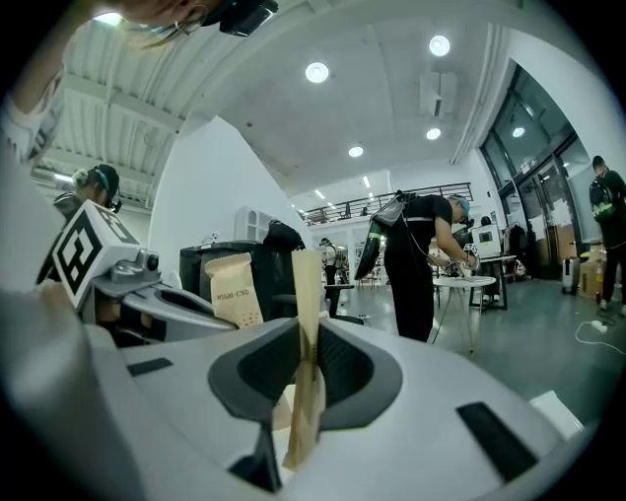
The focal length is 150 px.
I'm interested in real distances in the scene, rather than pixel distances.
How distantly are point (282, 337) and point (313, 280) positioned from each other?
0.041 meters

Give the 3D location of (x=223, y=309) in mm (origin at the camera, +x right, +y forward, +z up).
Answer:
(-88, 129, -58)

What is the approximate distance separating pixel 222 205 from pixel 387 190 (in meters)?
6.688

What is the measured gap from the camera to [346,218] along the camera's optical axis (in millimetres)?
6695

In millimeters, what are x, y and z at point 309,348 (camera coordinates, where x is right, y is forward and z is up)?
(-3, 97, -71)

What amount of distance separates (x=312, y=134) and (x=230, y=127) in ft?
11.196

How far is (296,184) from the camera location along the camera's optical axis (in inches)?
284.39

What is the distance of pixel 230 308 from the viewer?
13.0 centimetres

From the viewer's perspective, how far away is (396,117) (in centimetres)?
369.4

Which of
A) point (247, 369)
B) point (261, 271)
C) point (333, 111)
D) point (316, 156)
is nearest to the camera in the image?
point (247, 369)

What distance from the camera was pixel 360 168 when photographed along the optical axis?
6.075 m

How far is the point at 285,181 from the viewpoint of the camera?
7022mm

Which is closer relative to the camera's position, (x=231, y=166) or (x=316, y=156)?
(x=231, y=166)

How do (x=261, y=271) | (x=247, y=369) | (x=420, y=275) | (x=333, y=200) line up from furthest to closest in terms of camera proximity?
1. (x=333, y=200)
2. (x=261, y=271)
3. (x=420, y=275)
4. (x=247, y=369)

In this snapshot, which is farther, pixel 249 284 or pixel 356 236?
pixel 356 236

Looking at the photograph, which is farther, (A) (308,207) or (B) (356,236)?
(A) (308,207)

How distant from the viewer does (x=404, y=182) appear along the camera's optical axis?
17.902 ft

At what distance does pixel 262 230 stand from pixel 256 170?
5.454 ft

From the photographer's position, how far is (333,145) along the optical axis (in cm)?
521.3

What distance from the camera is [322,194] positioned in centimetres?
723.8

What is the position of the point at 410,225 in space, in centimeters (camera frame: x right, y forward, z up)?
(63.7, 86.0, 16.2)

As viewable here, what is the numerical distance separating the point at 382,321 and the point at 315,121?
6.195 m

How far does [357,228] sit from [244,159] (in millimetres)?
4930
